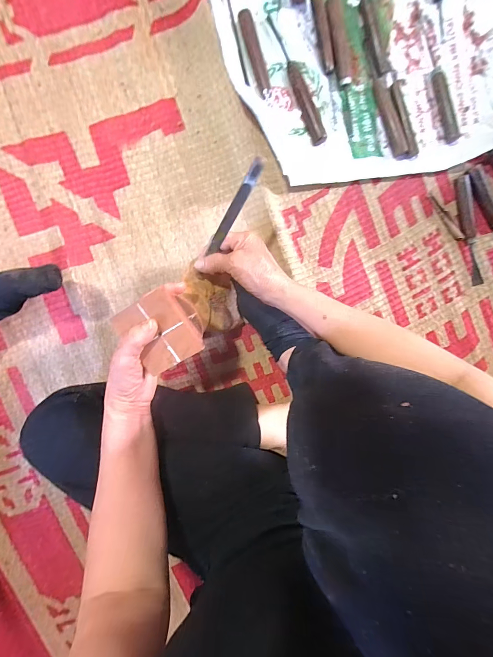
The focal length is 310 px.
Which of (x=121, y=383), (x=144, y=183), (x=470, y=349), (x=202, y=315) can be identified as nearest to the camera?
(x=121, y=383)

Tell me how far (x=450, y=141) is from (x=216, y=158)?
14.07 inches

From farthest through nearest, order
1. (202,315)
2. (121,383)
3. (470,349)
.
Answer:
1. (470,349)
2. (202,315)
3. (121,383)

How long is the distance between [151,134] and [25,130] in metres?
0.178

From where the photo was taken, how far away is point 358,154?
18.91 inches

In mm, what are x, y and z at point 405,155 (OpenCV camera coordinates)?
(241, -262, 478)

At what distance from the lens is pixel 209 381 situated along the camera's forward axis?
511 mm

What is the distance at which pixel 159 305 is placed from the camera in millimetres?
322

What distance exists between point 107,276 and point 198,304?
0.165 metres

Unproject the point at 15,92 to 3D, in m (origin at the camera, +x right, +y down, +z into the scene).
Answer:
(-0.329, -0.336, 0.449)

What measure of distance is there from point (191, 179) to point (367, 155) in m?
0.269

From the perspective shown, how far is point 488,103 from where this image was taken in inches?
18.82

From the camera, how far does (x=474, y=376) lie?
269 mm

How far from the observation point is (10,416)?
491 mm

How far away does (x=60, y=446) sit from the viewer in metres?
0.387

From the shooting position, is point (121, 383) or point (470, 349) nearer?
point (121, 383)

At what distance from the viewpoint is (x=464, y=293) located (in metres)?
0.514

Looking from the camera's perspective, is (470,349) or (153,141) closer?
(153,141)

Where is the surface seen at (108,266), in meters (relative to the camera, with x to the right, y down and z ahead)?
(-0.213, -0.095, 0.483)

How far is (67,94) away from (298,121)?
1.103ft

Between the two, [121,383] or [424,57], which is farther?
[424,57]

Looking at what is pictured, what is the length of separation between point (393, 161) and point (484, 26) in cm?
23.0

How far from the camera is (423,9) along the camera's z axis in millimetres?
460
